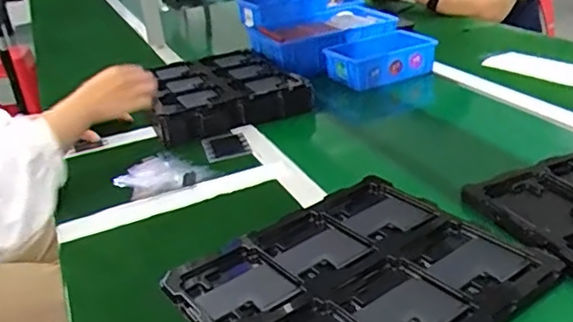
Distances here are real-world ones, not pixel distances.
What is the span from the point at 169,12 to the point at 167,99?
0.994 m

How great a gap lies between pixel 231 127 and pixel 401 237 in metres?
0.437

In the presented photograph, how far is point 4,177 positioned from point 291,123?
469 mm

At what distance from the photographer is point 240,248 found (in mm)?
668

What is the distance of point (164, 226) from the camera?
77.9 centimetres

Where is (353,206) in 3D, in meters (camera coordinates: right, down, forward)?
(0.084, 0.057, 0.742)

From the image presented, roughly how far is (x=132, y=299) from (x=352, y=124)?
586mm

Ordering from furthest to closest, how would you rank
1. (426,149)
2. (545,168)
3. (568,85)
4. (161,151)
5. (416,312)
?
(426,149), (568,85), (161,151), (545,168), (416,312)

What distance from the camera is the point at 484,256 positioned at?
63.2 cm

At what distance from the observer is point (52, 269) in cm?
101.6

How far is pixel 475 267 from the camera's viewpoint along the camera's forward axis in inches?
24.14

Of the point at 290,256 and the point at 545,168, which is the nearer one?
the point at 290,256

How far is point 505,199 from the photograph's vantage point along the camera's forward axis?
2.456ft

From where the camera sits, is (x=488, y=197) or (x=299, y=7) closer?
(x=488, y=197)

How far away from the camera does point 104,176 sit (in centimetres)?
93.2

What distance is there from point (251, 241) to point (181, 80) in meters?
0.519

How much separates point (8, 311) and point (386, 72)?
30.98 inches

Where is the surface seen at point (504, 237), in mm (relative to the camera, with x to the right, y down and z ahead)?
(246, 86, 666)

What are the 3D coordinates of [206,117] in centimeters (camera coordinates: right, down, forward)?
(-13.4, -7.3, 99.0)

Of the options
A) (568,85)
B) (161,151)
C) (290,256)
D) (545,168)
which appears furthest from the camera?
(568,85)

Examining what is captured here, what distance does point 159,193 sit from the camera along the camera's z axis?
822 mm

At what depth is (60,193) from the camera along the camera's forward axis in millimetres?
859

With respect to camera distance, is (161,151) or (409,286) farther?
(161,151)
